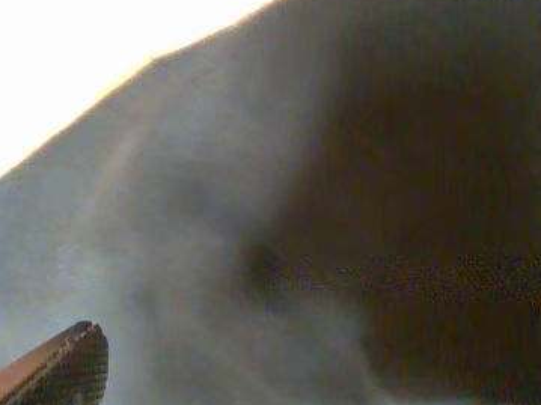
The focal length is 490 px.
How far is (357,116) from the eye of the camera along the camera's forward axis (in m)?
0.103

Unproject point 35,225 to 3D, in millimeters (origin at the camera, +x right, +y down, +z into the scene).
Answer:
(-78, 7, 166)

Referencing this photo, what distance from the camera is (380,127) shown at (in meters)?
0.101

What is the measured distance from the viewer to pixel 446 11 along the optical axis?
0.292 feet

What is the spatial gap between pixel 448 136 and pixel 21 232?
143mm

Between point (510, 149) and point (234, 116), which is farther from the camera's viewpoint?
point (234, 116)

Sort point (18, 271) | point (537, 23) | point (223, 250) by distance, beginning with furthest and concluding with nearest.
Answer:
1. point (18, 271)
2. point (223, 250)
3. point (537, 23)

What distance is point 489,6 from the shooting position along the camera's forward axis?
0.085m

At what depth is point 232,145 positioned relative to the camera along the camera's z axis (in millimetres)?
122

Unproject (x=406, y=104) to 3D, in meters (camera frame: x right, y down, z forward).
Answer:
(0.027, -0.020, 0.097)

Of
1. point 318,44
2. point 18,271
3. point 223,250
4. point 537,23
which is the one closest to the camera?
point 537,23

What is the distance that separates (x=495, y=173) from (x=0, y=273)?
6.49 inches

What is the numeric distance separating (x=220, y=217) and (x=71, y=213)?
0.189ft

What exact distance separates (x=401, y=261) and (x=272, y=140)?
0.040m

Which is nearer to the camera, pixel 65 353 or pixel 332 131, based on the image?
pixel 65 353

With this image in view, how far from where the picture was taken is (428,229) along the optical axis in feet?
0.323

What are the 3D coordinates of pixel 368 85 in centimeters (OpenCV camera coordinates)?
(2.0, -2.4, 10.0)

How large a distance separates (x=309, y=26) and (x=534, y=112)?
49 millimetres

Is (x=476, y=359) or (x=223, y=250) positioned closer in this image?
(x=476, y=359)

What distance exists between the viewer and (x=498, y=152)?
0.291 feet

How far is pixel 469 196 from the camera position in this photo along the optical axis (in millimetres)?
93

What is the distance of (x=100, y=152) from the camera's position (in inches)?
5.95
